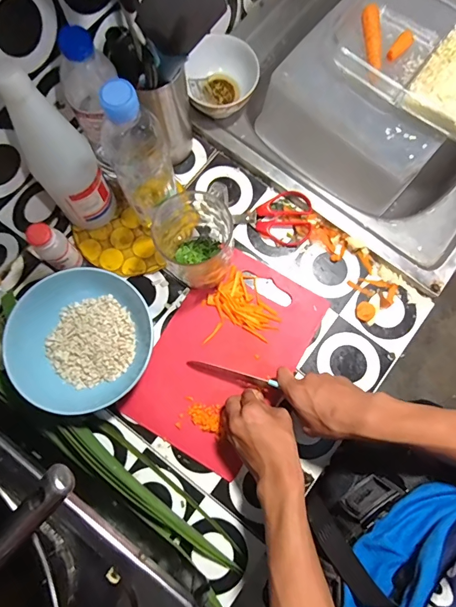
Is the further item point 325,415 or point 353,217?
point 353,217

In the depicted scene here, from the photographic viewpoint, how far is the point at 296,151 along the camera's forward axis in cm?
64.7

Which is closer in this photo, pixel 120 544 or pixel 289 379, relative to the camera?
pixel 120 544

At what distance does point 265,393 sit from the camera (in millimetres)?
515

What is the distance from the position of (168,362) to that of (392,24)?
0.610 metres

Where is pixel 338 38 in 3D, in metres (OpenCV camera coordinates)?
(0.157, -0.378, 0.547)

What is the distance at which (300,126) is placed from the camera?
60.2cm

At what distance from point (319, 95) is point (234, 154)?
155 millimetres

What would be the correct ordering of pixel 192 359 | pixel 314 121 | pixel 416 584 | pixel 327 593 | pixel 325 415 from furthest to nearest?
1. pixel 314 121
2. pixel 192 359
3. pixel 325 415
4. pixel 327 593
5. pixel 416 584

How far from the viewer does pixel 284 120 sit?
2.012ft

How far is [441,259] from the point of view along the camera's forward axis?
559 mm

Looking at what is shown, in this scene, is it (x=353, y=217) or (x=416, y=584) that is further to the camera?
(x=353, y=217)

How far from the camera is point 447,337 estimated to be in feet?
4.274

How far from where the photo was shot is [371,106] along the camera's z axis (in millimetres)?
574

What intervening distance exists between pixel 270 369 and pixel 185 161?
0.339 m

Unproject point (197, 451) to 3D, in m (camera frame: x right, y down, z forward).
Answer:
(-0.039, 0.194, 0.503)

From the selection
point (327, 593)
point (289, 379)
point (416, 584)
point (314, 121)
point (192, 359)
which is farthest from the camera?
point (314, 121)

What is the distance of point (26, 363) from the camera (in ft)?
1.530

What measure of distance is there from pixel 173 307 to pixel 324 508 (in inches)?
12.34

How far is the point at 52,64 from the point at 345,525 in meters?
0.560

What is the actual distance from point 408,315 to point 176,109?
42.8cm

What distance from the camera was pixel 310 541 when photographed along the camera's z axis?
0.373m

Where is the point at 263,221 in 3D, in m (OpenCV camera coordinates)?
(0.053, -0.121, 0.570)
